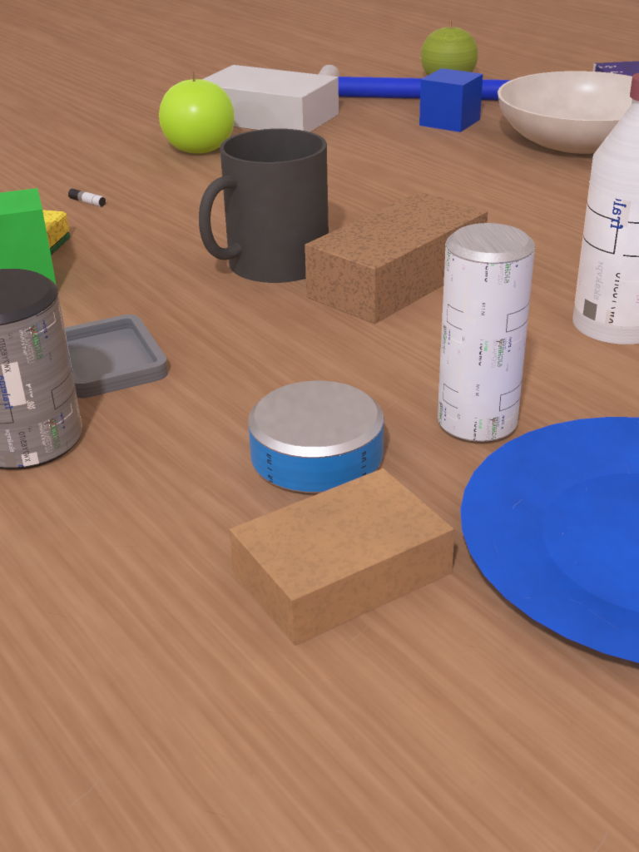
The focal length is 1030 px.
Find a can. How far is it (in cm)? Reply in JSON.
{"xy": [315, 436], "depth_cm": 62.4}
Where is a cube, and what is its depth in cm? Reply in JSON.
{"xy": [450, 100], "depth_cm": 119.4}
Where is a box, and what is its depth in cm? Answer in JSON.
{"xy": [340, 553], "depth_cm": 53.8}
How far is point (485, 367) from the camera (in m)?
0.64
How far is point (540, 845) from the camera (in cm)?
43.0
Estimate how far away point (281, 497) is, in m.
0.63
